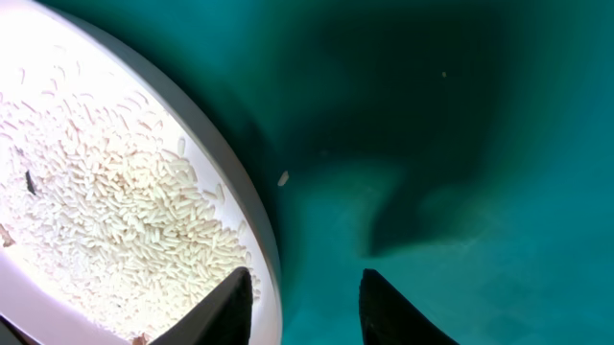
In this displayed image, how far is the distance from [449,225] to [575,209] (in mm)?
31

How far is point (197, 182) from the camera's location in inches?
4.29

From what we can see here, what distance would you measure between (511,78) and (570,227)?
0.046 m

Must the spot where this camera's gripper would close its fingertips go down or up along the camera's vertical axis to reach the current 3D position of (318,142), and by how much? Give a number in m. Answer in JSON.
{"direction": "up", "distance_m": 0.044}

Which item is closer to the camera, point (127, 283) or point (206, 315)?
point (206, 315)

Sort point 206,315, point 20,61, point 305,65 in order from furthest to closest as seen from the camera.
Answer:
point 20,61, point 305,65, point 206,315

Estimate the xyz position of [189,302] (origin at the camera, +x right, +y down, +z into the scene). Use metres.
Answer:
(-0.052, 0.059, 0.140)

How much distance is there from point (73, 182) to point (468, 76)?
0.479 ft

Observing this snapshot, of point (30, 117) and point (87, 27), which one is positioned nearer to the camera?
point (87, 27)

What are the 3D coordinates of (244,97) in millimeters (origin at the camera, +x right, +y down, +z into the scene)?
(-18, -23, 95)

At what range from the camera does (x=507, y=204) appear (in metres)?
0.086

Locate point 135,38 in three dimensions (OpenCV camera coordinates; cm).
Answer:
(-5.3, -4.1, 9.6)

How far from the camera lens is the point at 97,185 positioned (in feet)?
0.402

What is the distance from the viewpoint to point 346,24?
0.256 feet

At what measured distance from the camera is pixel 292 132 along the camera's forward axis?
9.5 cm

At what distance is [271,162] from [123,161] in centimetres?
5.7

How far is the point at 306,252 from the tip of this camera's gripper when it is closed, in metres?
0.021

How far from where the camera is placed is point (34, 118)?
0.381 feet

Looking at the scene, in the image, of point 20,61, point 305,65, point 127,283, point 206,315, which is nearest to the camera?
point 206,315

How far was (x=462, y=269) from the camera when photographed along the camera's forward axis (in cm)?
10.0

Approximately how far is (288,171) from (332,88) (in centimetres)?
3.1

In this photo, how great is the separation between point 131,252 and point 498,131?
14.4 cm

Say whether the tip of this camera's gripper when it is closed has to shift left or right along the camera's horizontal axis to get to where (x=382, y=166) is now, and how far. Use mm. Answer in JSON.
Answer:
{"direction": "right", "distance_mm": 23}

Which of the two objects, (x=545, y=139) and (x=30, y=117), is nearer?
(x=545, y=139)

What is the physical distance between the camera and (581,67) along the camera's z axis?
0.068 meters

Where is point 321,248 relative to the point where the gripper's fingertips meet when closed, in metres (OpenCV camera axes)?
(0.006, -0.007, 0.017)

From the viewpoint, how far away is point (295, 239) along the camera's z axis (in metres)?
0.113
